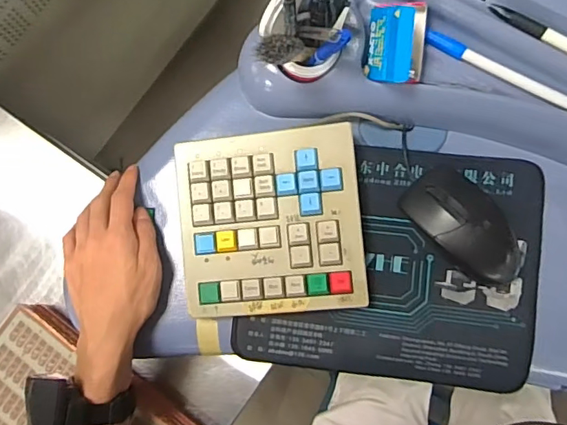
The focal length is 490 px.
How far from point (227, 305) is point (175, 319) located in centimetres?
6.6

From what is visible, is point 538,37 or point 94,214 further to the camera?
point 94,214

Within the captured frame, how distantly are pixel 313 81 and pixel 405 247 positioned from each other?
16.6 cm

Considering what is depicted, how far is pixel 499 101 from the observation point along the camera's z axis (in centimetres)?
41.6

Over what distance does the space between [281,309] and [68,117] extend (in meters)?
0.74

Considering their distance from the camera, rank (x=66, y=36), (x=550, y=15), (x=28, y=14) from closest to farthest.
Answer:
(x=550, y=15)
(x=28, y=14)
(x=66, y=36)

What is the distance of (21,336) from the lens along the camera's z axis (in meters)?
0.49

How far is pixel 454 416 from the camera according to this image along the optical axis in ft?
2.27

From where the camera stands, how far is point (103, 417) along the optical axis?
0.40 m

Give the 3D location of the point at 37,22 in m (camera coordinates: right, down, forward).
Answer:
(-0.386, -0.297, 0.748)

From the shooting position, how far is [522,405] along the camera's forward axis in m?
0.63

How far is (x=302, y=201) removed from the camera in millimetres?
418

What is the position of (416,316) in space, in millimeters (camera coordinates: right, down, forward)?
(112, 90, 428)

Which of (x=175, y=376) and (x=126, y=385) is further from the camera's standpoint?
(x=175, y=376)

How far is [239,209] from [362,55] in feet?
0.54

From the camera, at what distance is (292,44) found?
344 mm

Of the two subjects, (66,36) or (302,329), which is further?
(66,36)

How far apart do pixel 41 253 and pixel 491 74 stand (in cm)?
50.9

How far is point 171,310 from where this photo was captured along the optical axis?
452 mm

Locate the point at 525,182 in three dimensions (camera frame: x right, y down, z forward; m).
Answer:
(0.207, -0.025, 0.442)

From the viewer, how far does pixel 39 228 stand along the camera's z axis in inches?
22.41

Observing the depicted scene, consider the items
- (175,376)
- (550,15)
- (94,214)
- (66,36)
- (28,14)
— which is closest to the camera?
(550,15)

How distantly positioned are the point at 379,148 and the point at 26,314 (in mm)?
398
